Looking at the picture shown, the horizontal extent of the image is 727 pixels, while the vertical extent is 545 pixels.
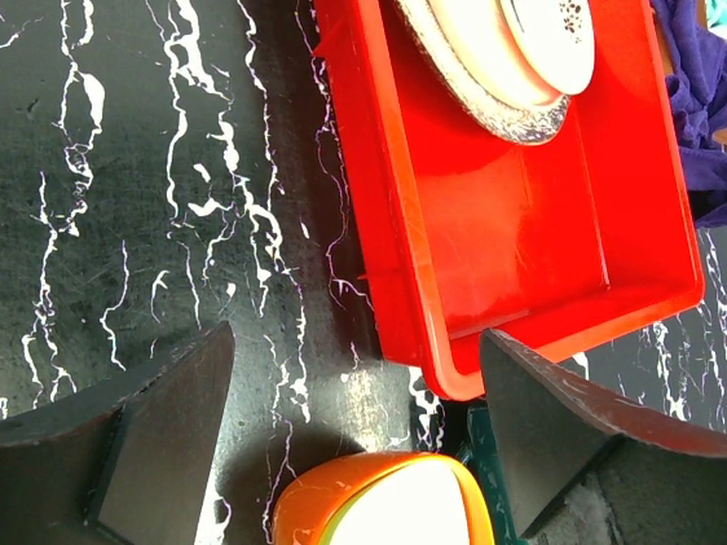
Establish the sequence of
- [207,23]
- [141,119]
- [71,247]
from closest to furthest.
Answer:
[71,247] → [141,119] → [207,23]

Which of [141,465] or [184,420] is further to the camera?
[184,420]

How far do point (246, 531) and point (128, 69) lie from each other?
260 millimetres

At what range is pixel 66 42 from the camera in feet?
0.836

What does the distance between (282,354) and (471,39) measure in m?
0.236

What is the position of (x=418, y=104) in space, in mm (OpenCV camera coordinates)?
(40, -122, 366)

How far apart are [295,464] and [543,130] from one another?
302 millimetres

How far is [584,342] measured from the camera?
321 mm

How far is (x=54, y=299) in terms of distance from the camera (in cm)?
24.1

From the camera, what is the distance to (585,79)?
1.342 feet

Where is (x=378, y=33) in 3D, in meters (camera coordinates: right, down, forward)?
(0.008, -0.125, 0.262)

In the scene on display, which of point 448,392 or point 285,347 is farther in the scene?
point 285,347

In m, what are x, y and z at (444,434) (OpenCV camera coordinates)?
(0.057, 0.114, 0.354)

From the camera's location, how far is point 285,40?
32.0 cm

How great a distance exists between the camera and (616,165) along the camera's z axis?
43.9 cm

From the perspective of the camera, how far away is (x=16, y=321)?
0.761ft

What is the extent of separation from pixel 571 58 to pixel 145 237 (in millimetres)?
352

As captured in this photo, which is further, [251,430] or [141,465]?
[251,430]

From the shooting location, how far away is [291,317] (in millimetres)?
304

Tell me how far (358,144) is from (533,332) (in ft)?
0.562

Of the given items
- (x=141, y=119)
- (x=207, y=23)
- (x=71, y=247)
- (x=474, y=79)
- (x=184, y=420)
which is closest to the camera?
(x=184, y=420)

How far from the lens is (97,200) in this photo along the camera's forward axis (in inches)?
10.04

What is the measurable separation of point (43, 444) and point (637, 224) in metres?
0.467
